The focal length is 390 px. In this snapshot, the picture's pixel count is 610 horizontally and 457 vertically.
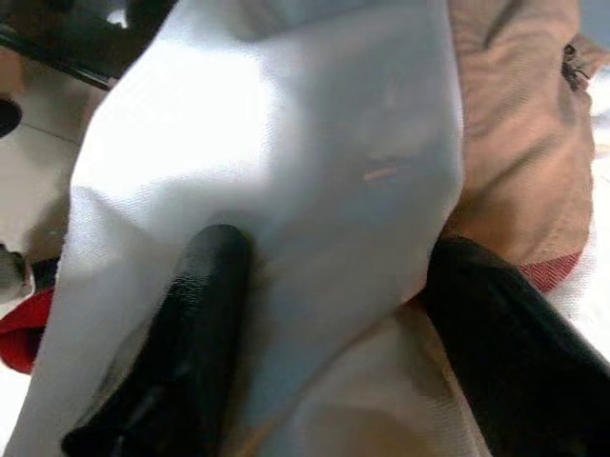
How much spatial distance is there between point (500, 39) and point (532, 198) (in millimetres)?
40

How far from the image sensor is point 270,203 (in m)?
0.10

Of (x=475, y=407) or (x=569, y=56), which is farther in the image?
(x=569, y=56)

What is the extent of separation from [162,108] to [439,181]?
7.6 centimetres

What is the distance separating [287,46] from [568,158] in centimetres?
7.6

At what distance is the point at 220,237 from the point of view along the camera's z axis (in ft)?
0.32

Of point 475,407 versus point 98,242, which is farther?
point 98,242

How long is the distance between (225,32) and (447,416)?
0.11 meters

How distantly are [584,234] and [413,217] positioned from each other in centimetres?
4.8

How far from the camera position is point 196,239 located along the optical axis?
9.7 centimetres

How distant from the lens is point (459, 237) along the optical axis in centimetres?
9.3

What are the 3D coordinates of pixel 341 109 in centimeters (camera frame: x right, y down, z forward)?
(1.0, -2.9, 9.8)

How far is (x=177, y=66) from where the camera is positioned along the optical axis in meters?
0.11

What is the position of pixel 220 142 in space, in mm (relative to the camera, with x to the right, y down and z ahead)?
(-23, -22, 107)

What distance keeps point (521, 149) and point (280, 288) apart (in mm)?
65

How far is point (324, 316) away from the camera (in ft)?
0.27

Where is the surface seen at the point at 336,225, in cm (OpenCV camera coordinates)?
(0.8, 0.1, 9.2)

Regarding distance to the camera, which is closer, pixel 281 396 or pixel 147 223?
pixel 281 396

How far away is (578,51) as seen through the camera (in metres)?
0.11

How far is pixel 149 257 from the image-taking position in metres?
0.11

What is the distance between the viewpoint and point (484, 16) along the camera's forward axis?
9.7 centimetres
